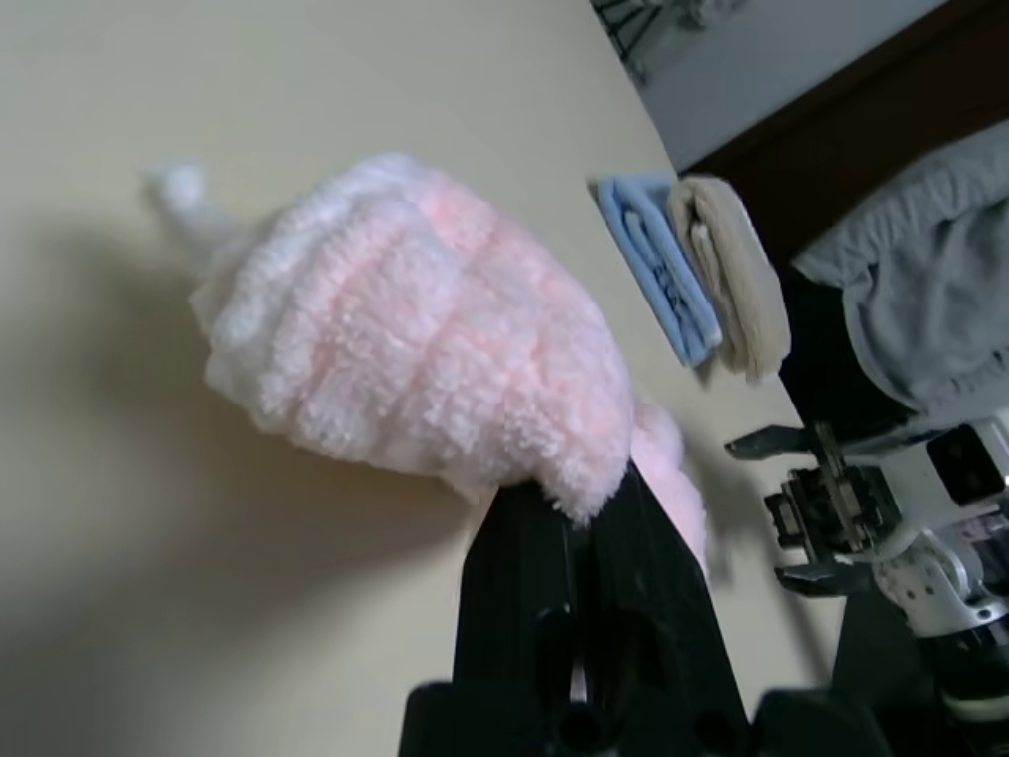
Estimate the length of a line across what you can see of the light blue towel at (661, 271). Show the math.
True size: about 16.5 cm
Edge pixels: (629, 177), (694, 366)
Apparent size = sqrt((694 - 629)^2 + (366 - 177)^2) = 200 px
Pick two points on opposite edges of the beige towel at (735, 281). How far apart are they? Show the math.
True size: about 17.0 cm
Edge pixels: (697, 176), (770, 375)
Apparent size = sqrt((770 - 697)^2 + (375 - 176)^2) = 212 px
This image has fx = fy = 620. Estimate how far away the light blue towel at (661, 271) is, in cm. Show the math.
Depth = focal length * true size / apparent size = 620 * 16.5 / 200 = 51.1 cm
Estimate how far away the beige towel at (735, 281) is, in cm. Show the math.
Depth = focal length * true size / apparent size = 620 * 17.0 / 212 = 49.7 cm
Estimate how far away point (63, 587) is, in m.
0.14
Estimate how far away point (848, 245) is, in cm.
88.9
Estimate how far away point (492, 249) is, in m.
0.12
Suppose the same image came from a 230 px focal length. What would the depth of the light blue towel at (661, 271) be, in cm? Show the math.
Depth = focal length * true size / apparent size = 230 * 16.5 / 200 = 19.0 cm
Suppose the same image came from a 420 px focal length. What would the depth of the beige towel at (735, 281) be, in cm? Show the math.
Depth = focal length * true size / apparent size = 420 * 17.0 / 212 = 33.7 cm
